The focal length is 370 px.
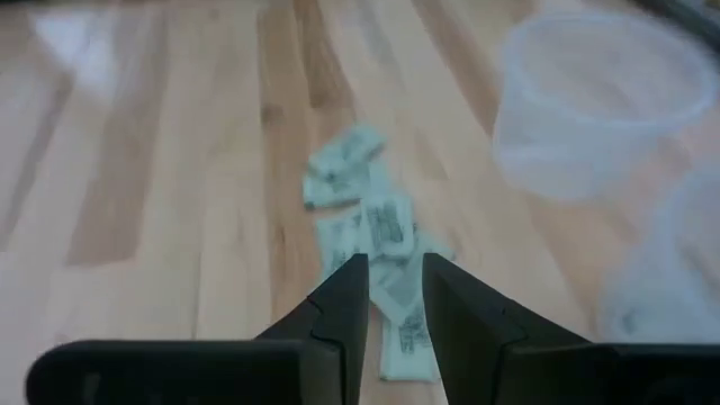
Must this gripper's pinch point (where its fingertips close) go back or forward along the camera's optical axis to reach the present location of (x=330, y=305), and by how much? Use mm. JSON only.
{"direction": "back", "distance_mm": 36}

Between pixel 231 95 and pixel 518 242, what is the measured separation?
0.894 feet

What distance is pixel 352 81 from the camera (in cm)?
34.3

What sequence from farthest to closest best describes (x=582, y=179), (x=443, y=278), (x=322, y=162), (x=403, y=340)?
(x=322, y=162), (x=582, y=179), (x=403, y=340), (x=443, y=278)

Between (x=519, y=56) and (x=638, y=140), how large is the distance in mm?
81

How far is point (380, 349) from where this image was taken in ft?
0.671

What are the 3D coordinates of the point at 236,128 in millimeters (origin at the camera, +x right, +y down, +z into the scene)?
(-105, -64, 311)

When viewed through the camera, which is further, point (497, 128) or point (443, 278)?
point (497, 128)

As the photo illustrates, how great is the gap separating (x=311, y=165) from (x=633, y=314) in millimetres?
226

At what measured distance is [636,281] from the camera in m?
0.221

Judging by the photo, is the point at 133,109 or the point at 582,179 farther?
the point at 133,109

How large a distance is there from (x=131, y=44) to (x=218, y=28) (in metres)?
0.094

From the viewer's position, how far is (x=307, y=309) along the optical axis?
7.1cm

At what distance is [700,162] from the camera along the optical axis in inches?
10.70

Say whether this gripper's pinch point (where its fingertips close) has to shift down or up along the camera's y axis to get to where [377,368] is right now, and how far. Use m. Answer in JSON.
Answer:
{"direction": "down", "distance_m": 0.070}

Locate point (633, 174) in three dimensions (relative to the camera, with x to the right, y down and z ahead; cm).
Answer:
(19.9, -2.2, 26.7)

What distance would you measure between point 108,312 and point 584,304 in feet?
0.932

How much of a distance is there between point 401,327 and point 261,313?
0.270ft

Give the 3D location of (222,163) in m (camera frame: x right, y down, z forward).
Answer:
(-0.109, -0.032, 0.289)

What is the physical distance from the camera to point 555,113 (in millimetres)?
187

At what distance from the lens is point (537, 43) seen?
0.762 ft

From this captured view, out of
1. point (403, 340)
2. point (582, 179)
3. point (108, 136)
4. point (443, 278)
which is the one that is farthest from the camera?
point (108, 136)

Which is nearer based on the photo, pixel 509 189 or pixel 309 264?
pixel 309 264

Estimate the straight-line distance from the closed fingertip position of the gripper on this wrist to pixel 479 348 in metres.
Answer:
0.043

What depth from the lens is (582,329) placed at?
0.206 m

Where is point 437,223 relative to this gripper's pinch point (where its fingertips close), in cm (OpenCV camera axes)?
(4.1, -0.6, 14.1)

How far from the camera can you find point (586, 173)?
0.739 feet
